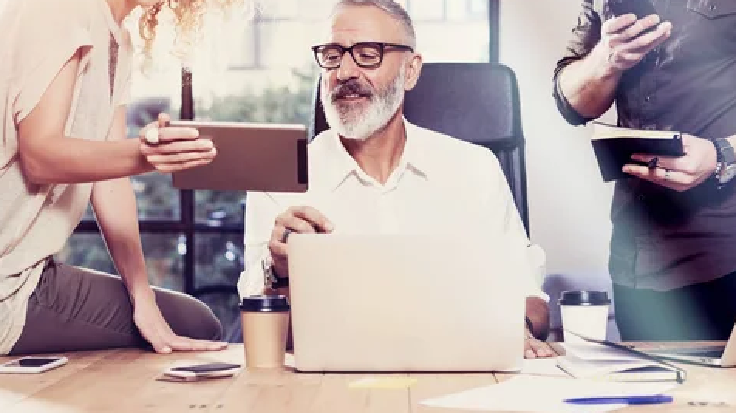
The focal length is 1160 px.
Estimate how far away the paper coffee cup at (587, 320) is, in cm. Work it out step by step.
Edge pixels: (582, 290), (582, 342)
True span across the view ≈ 8.8 cm
Span in pixels = 342 − 290 = 52 px
Depth = focal length × true span ÷ span in pixels = 1160 × 8.8 ÷ 52 = 196.3 cm
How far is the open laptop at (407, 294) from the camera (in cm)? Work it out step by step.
Edge pixels: (288, 295), (525, 295)
True span across the view ≈ 34.1 cm
Span in pixels = 525 − 288 = 237 px
Depth = focal length × true span ÷ span in pixels = 1160 × 34.1 ÷ 237 = 166.9 cm
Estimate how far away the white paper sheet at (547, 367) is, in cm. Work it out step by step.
Edge pixels: (519, 372), (566, 372)
True span across the view ≈ 7.2 cm
Span in pixels = 566 − 519 = 47 px
Depth = focal length × true span ÷ span in pixels = 1160 × 7.2 ÷ 47 = 177.7 cm
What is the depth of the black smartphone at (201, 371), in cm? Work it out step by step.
Edge pixels: (161, 375), (241, 368)
True span across the view ≈ 11.7 cm
Span in pixels = √((241 − 161)² + (375 − 368)²) = 80 px
Depth = focal length × true span ÷ span in pixels = 1160 × 11.7 ÷ 80 = 169.7 cm
